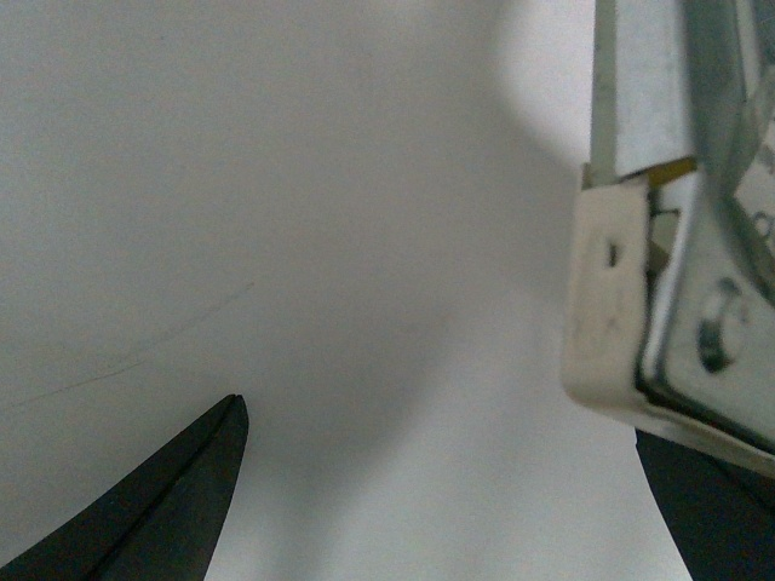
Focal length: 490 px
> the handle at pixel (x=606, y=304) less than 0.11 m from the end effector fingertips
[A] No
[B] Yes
B
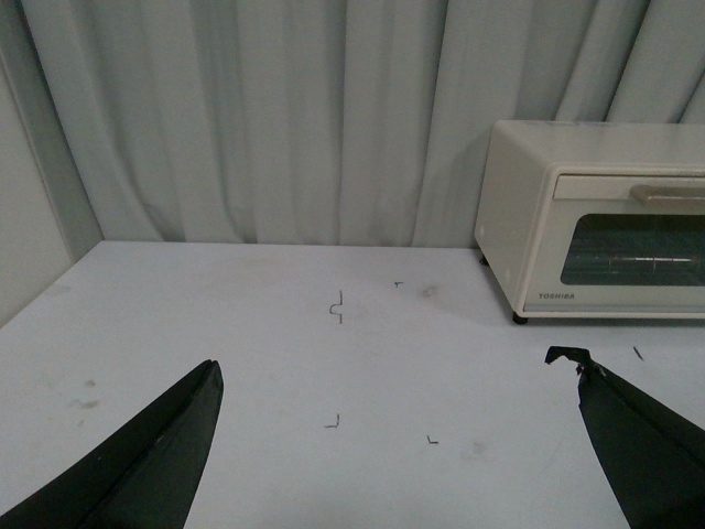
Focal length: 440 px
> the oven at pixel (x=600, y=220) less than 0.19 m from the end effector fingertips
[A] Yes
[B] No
B
